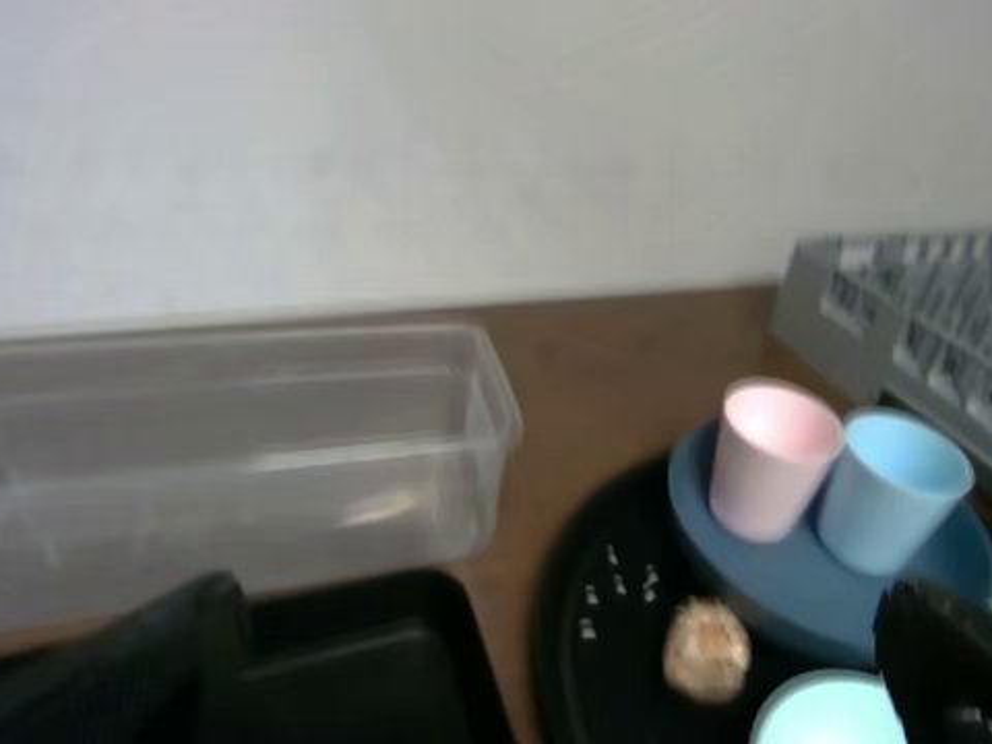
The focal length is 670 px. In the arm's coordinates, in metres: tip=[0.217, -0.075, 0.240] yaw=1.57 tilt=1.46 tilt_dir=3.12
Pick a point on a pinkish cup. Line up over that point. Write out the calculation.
Pinkish cup: at (780, 430)
Where the gripper would land: below the picture
Offset right in the picture ≈ 0.167 m
Offset up in the picture ≈ 0.295 m
Picture right, in the arm's axes = (cos(yaw), sin(yaw)) = (cos(1.57), sin(1.57)) = (0.001, 1.000)
Picture up, in the arm's axes = (-sin(yaw), cos(yaw)) = (-1.000, 0.001)
Move = offset right × picture right + offset up × picture up = 0.167 × (0.001, 1.000) + 0.295 × (-1.000, 0.001) = (-0.295, 0.167) m
Target = tip + move = (0.217, -0.075) + (-0.295, 0.167) = (-0.078, 0.092) m
Length of the move = √((-0.295)² + 0.167²) = 0.339 m
Already lined up (within 0.02 m)? 0.339 ≥ 0.02, so no
